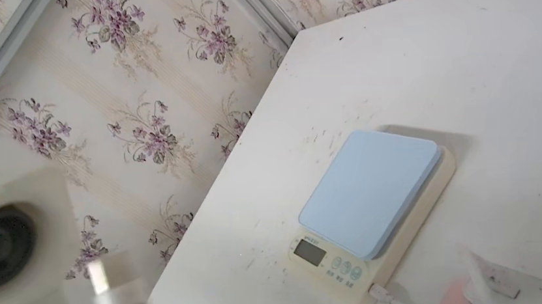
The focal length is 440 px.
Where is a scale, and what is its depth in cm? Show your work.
Position in the image: (382, 183)
Endpoints: (317, 291), (411, 137)
Apparent size = sqrt((411 - 317)**2 + (291 - 137)**2) = 180 px
Real size ~ 17.2 cm
Distance from the camera = focal length * real size / apparent size = 440 * 17.2 / 180 = 42.0 cm
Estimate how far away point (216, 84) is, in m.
0.852
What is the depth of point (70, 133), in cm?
73.9
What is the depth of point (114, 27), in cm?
74.6
